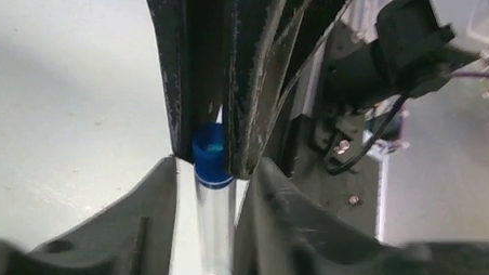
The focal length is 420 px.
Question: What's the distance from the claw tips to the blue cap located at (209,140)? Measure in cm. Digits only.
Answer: 3.1

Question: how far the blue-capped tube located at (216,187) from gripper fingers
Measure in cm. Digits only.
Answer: 2.1

